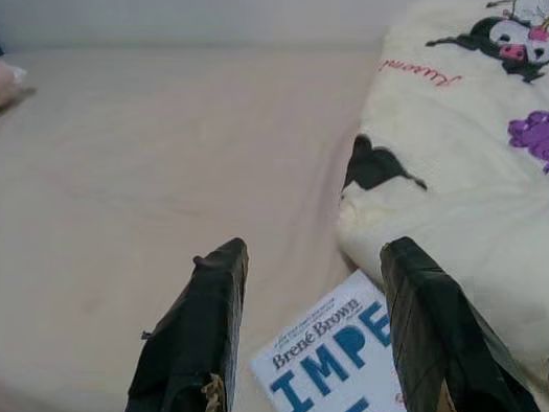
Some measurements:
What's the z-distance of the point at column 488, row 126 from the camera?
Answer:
56.7 cm.
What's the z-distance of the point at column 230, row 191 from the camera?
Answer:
63.3 cm.
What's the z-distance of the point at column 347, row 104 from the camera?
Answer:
76.4 cm.
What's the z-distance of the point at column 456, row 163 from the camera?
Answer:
51.8 cm.
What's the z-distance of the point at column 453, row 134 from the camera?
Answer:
56.0 cm.
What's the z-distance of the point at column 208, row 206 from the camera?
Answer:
61.6 cm.
